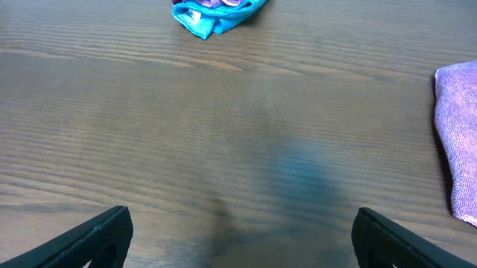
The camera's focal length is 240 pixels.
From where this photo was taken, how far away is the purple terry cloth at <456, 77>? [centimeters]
Close to 26.4 cm.

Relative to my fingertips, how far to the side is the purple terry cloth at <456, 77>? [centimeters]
23.9 cm right or so.

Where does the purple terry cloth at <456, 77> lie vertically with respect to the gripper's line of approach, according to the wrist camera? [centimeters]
Offset is 1.3 cm up.

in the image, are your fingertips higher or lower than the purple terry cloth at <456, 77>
In the image, the fingertips appear lower than the purple terry cloth at <456, 77>.

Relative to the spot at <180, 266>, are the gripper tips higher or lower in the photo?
In the photo, the gripper tips appear higher than the spot at <180, 266>.

